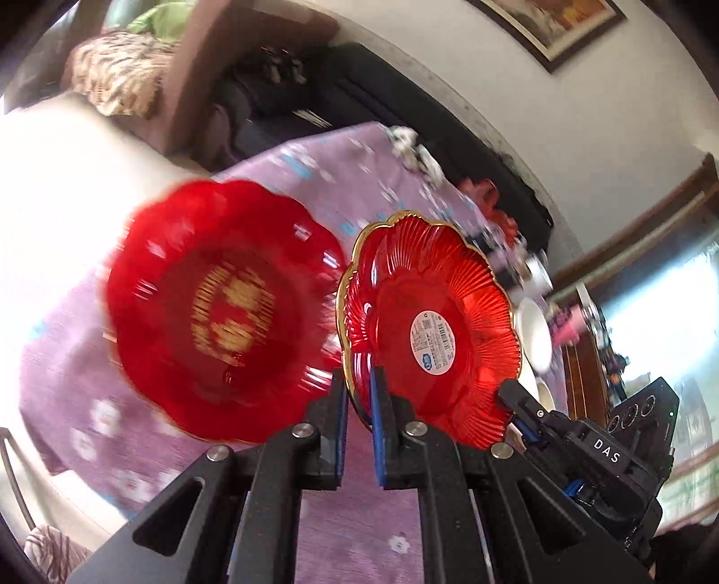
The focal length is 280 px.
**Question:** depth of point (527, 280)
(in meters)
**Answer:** ~0.557 m.

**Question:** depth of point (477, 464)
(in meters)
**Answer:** ~0.065 m.

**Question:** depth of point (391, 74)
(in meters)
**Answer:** ~1.164 m.

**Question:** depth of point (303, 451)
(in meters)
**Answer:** ~0.070 m.

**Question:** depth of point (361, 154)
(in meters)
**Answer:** ~0.473 m.

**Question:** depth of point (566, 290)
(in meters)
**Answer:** ~1.508 m.

